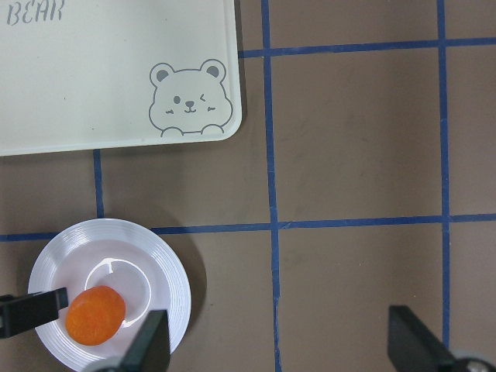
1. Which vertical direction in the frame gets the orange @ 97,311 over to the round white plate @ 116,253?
Up
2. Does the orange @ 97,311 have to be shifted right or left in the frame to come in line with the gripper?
Right
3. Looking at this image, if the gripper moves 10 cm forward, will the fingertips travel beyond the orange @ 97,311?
No
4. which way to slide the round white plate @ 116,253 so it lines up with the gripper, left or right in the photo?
Right
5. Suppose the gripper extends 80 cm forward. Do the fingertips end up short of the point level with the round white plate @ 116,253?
No
